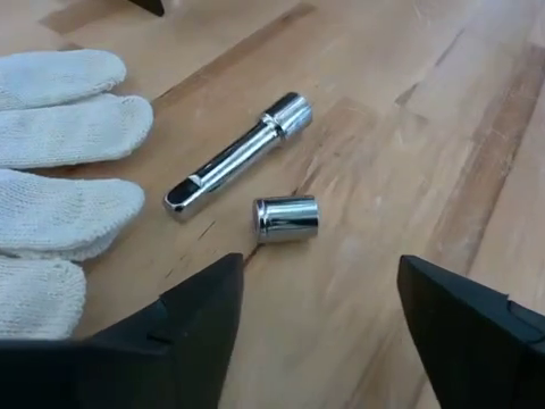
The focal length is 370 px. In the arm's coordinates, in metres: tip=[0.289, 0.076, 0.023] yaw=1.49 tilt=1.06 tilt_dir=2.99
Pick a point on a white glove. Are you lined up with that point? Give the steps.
White glove: at (13, 193)
Where the gripper would land, going straight down: (311, 297)
Error right in the image: about -0.099 m
Error up in the image: about 0.023 m
Image right, in the arm's axes = (cos(yaw), sin(yaw)) = (cos(1.49), sin(1.49)) = (0.081, 0.997)
Image up, in the arm's axes = (-sin(yaw), cos(yaw)) = (-0.997, 0.081)
Move = error right * image right + error up * image up = -0.099 * (0.081, 0.997) + 0.023 * (-0.997, 0.081) = (-0.031, -0.097) m
New position = tip + move = (0.289, 0.076) + (-0.031, -0.097) = (0.258, -0.021) m
Length of the move = sqrt((-0.031)^2 + (-0.097)^2) = 0.102 m
Lined up (within 0.02 m)? 0.102 >= 0.02, so no
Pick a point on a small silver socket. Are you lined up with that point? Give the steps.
Small silver socket: at (286, 219)
Where the gripper would land, going straight down: (311, 297)
Error right in the image: about -0.010 m
Error up in the image: about 0.022 m
Image right, in the arm's axes = (cos(yaw), sin(yaw)) = (cos(1.49), sin(1.49)) = (0.081, 0.997)
Image up, in the arm's axes = (-sin(yaw), cos(yaw)) = (-0.997, 0.081)
Move = error right * image right + error up * image up = -0.010 * (0.081, 0.997) + 0.022 * (-0.997, 0.081) = (-0.023, -0.008) m
New position = tip + move = (0.289, 0.076) + (-0.023, -0.008) = (0.266, 0.068) m
Length of the move = sqrt((-0.023)^2 + (-0.008)^2) = 0.024 m
Lined up (within 0.02 m)? 0.024 >= 0.02, so no
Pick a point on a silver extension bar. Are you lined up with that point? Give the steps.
Silver extension bar: at (234, 160)
Where the gripper would land, going straight down: (311, 297)
Error right in the image: about -0.030 m
Error up in the image: about 0.048 m
Image right, in the arm's axes = (cos(yaw), sin(yaw)) = (cos(1.49), sin(1.49)) = (0.081, 0.997)
Image up, in the arm's axes = (-sin(yaw), cos(yaw)) = (-0.997, 0.081)
Move = error right * image right + error up * image up = -0.030 * (0.081, 0.997) + 0.048 * (-0.997, 0.081) = (-0.050, -0.026) m
New position = tip + move = (0.289, 0.076) + (-0.050, -0.026) = (0.239, 0.050) m
Length of the move = sqrt((-0.050)^2 + (-0.026)^2) = 0.056 m
Lined up (within 0.02 m)? 0.056 >= 0.02, so no
